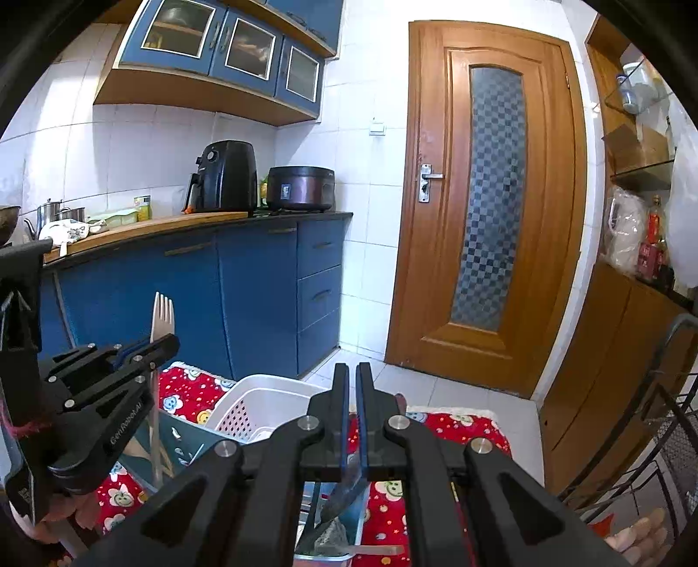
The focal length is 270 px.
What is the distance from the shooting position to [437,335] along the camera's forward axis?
1.272 m

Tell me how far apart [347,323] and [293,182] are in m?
0.826

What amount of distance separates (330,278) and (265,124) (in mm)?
983

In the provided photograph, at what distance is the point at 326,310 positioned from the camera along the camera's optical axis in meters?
1.353

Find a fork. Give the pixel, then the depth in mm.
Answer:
[162,315], 176 mm

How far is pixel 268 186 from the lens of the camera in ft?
3.630

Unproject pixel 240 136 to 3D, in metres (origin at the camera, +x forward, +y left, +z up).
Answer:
(1.109, 0.567, 0.864)

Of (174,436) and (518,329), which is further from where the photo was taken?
(518,329)

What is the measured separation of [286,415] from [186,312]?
0.487 metres

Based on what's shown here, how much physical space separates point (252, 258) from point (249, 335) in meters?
0.263

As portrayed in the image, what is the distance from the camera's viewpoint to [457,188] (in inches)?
40.30

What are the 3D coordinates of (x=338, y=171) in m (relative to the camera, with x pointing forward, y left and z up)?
(1.257, 0.057, 0.675)

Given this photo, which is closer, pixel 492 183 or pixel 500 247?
pixel 492 183

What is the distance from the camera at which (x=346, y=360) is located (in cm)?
147.1

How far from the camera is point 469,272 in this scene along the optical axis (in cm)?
112.7

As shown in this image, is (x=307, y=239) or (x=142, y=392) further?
(x=307, y=239)

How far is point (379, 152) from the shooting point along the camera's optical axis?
113.8 centimetres

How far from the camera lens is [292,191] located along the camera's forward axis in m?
1.052
